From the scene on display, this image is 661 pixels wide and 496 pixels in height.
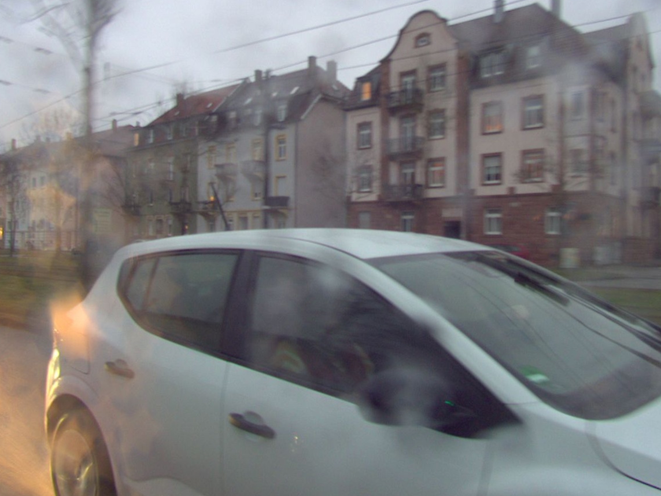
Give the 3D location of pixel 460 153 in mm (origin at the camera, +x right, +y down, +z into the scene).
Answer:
(9100, -6468, 40319)

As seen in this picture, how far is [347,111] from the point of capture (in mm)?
46703

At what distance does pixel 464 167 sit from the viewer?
40219 mm

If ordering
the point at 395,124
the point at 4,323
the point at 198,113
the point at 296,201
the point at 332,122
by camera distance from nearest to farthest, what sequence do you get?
the point at 4,323 < the point at 198,113 < the point at 395,124 < the point at 296,201 < the point at 332,122

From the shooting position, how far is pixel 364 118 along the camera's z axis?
151 feet

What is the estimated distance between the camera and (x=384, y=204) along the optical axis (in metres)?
43.2

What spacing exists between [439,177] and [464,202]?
281 centimetres

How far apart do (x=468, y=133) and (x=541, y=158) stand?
17.5ft

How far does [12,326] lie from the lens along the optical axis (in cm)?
956

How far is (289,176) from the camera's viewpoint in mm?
51425

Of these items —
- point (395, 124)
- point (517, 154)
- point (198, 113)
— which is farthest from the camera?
point (395, 124)

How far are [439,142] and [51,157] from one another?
84.7 ft

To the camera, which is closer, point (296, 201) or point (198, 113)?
point (198, 113)

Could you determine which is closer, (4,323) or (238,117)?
(4,323)

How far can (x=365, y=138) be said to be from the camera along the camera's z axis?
4627cm

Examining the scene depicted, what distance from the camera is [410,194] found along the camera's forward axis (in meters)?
42.2

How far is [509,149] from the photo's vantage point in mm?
38274

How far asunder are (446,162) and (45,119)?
26.3 m

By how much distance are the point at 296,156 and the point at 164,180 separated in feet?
67.0

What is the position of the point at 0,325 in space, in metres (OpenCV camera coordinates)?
(-5.54, 1.27, 9.64)

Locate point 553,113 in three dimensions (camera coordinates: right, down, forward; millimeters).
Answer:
(14097, -8229, 36480)

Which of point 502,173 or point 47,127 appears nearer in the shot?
point 47,127

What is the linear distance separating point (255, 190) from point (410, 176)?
56.7ft
